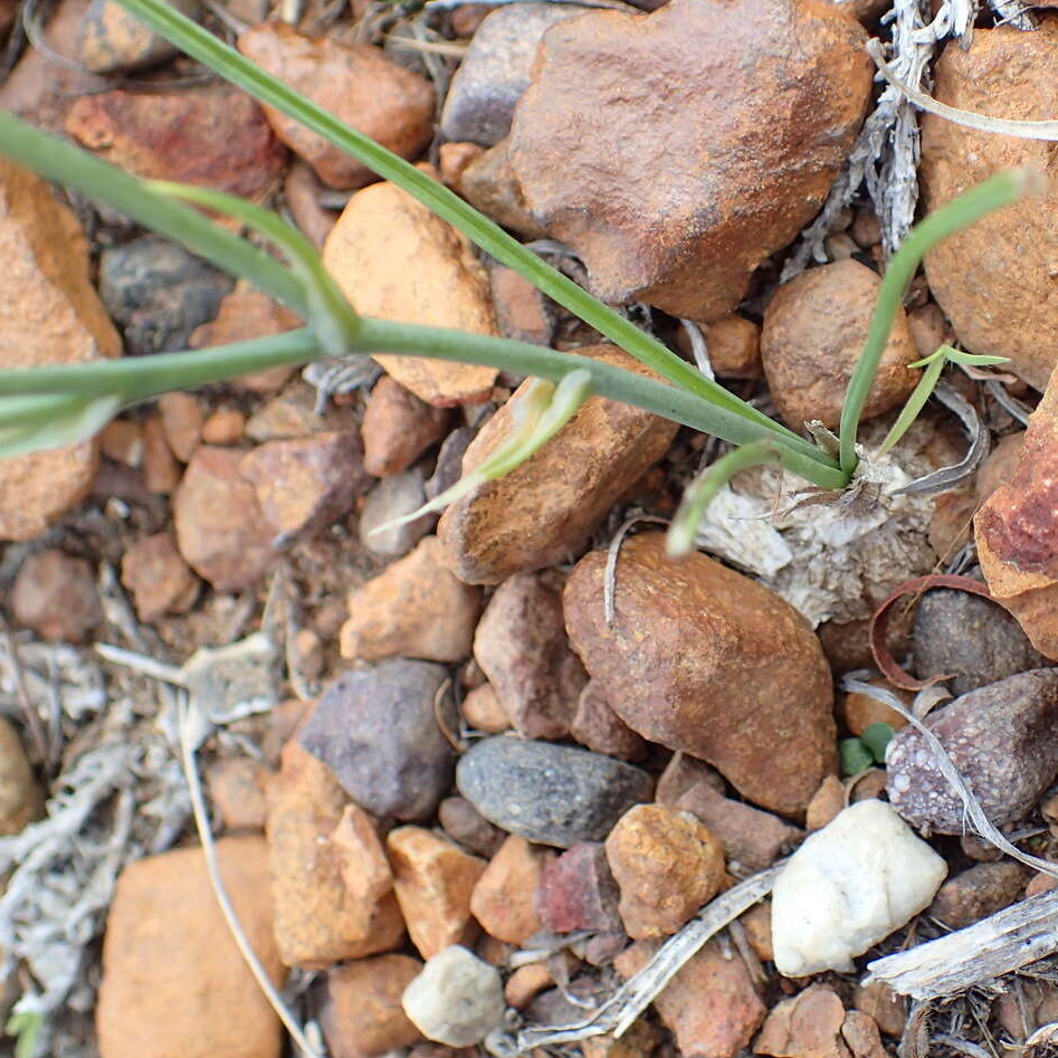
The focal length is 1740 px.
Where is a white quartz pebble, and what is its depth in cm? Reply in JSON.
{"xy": [849, 888], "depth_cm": 19.2}
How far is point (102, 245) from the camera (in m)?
0.245
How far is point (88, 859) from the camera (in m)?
0.240
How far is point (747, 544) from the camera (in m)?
0.210
